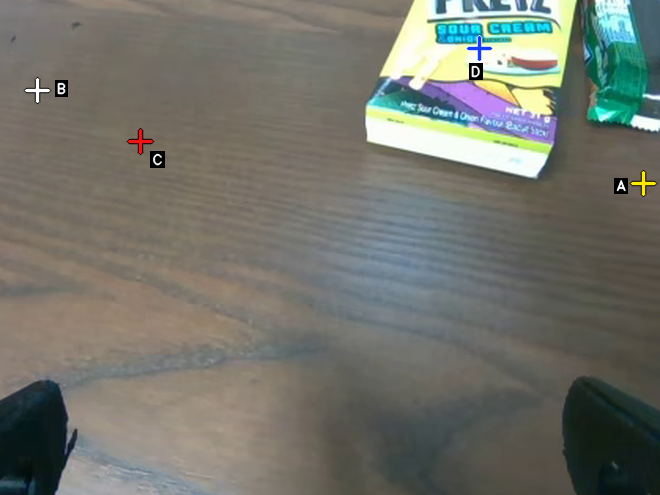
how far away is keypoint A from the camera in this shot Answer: 0.228 metres
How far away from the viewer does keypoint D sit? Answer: 0.237 metres
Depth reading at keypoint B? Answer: 0.268 metres
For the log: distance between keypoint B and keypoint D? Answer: 0.232 metres
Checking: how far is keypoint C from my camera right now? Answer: 0.248 metres
